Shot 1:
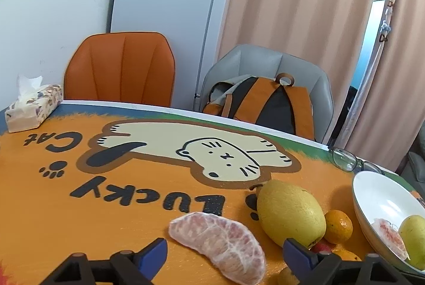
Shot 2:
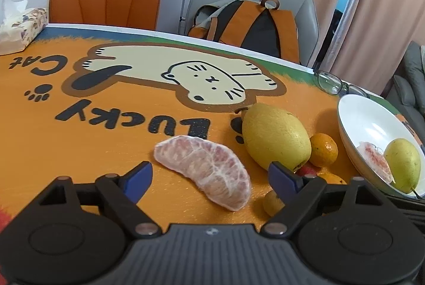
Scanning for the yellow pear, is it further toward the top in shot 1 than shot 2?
No
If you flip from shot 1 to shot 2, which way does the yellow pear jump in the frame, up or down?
Up
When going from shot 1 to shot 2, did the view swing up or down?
Down
